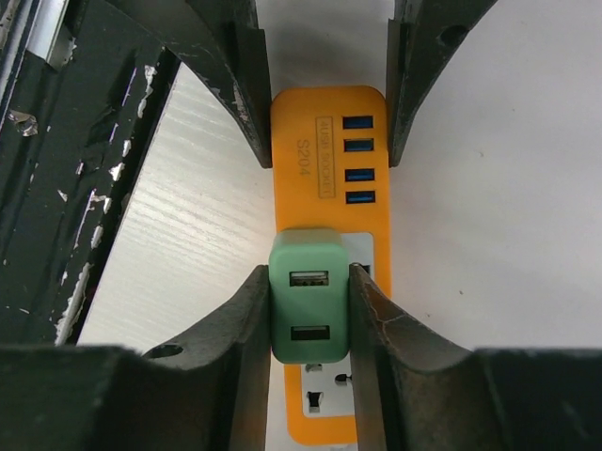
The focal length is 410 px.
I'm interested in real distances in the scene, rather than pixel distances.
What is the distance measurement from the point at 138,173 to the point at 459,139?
0.518 feet

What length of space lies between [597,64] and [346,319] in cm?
19.6

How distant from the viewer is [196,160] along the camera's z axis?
0.199 meters

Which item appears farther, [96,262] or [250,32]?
[96,262]

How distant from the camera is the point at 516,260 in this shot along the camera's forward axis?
20.4cm

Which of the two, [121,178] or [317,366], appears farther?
[121,178]

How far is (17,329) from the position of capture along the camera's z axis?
207 mm

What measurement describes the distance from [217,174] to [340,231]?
0.228 ft

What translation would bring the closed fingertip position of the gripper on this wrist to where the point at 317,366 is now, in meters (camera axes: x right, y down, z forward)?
(0.004, 0.044, 0.026)

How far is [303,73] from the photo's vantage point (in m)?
0.194

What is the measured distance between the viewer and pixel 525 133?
19.7cm

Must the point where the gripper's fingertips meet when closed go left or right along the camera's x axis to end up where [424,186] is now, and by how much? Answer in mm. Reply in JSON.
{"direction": "right", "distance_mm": 58}

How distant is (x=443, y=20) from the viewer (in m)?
0.106

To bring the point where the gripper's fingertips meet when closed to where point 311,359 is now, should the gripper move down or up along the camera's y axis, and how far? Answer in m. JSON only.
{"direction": "down", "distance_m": 0.026}

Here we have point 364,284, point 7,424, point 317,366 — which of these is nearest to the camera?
point 7,424

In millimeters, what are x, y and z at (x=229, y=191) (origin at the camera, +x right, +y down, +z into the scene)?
(-35, -17, 201)

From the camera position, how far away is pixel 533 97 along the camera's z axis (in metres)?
0.195

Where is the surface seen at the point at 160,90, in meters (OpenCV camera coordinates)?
(-0.067, -0.064, 0.195)

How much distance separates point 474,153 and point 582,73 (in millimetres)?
65

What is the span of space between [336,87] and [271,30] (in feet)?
0.176

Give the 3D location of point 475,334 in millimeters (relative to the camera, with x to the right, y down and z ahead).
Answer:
(91, 57, 209)

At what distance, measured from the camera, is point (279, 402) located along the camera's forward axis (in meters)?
0.209

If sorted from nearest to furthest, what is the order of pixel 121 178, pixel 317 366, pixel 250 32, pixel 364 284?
pixel 364 284, pixel 250 32, pixel 317 366, pixel 121 178

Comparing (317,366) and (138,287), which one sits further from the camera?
(138,287)

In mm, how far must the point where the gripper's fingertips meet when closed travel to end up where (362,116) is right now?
68

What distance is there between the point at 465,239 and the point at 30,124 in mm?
218

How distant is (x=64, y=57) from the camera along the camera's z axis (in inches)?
7.56
